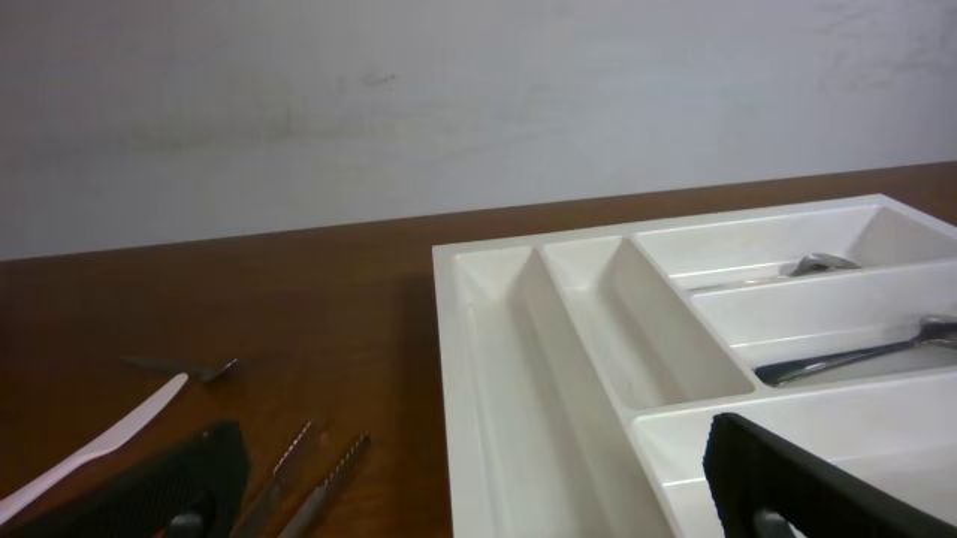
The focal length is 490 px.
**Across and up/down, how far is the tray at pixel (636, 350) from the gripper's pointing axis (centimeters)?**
12 cm right / 15 cm down.

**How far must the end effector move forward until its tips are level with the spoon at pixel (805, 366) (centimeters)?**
21 cm.

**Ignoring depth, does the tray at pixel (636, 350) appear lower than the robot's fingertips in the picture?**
No.

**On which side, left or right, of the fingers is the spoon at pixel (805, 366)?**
Right.

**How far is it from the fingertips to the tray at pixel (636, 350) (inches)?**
12 in.

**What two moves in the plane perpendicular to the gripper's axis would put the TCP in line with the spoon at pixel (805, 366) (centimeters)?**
23 cm right / 14 cm down.

